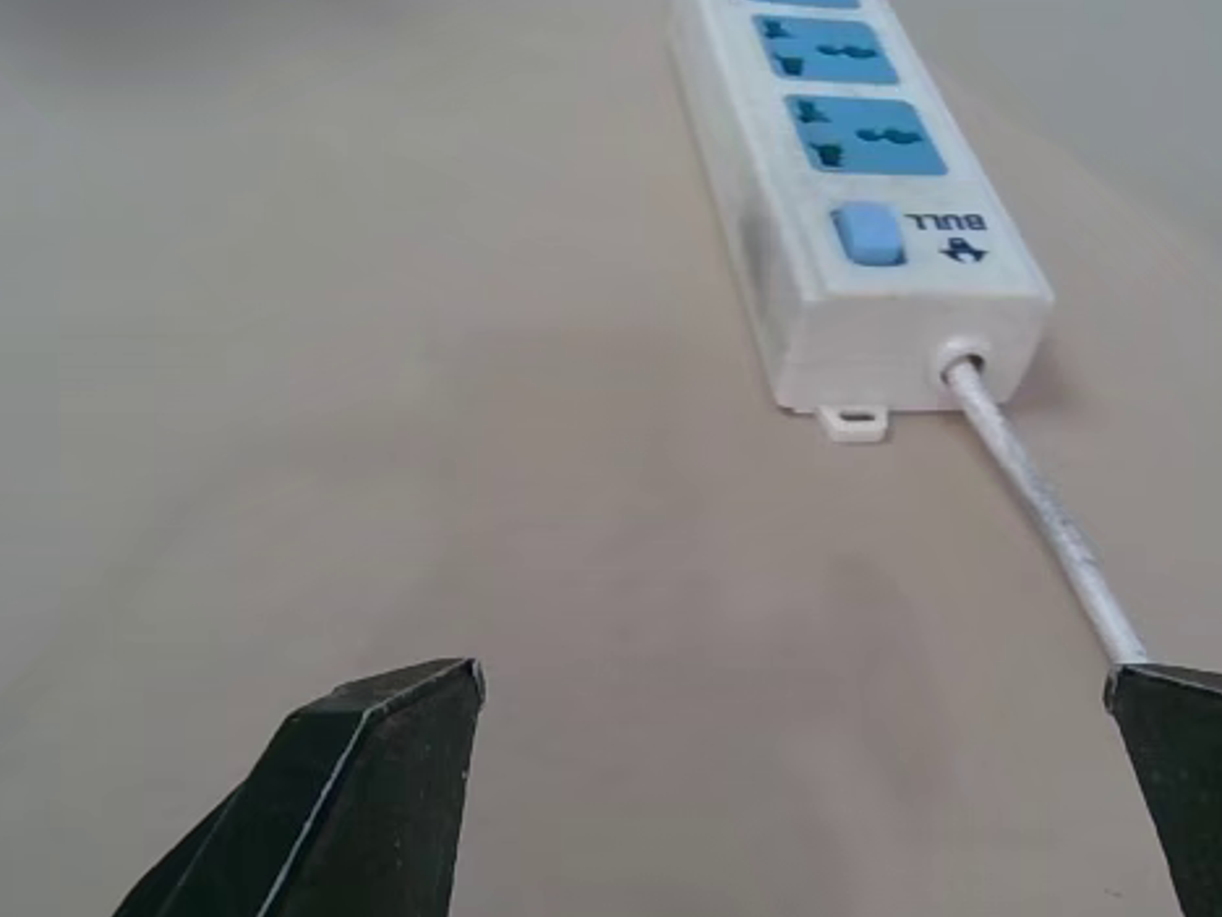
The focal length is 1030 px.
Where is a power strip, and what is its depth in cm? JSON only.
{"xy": [889, 273], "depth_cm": 21.4}
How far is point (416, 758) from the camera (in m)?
0.083
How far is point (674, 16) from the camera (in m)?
0.302
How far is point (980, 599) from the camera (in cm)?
20.2
